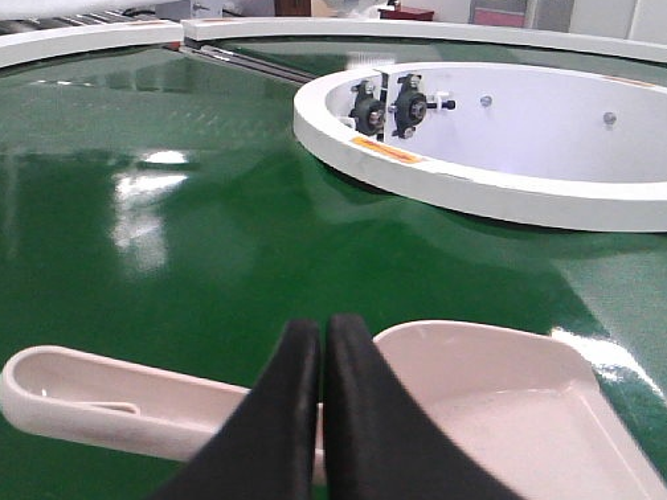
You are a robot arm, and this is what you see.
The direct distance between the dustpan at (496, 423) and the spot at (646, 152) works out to 79.3 centimeters.
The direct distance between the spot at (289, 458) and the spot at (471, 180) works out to 53.2 centimeters.
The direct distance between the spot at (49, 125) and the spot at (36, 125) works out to 1.4 centimeters.
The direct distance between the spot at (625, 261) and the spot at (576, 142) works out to 60.0 centimeters.
